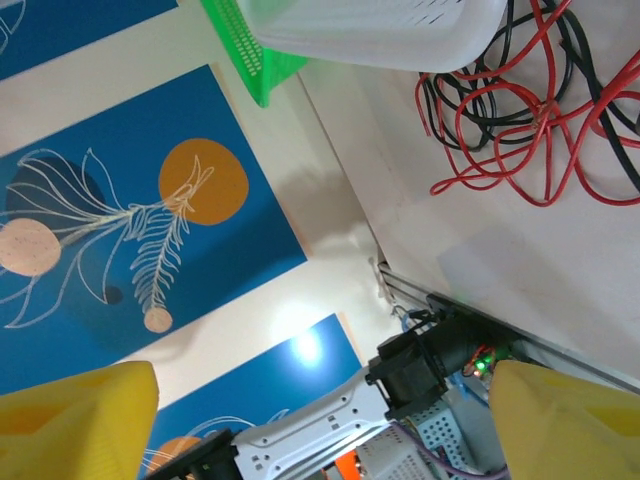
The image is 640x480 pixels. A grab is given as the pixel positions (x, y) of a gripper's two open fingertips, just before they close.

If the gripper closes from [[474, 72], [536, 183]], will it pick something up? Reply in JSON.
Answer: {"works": true}

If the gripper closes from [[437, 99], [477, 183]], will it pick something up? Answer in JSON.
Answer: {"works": false, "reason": "misses"}

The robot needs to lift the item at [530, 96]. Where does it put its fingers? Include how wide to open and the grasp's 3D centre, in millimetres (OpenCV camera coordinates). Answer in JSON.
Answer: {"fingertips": [[478, 74], [536, 179]], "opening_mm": 82, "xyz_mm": [129, -77, 266]}

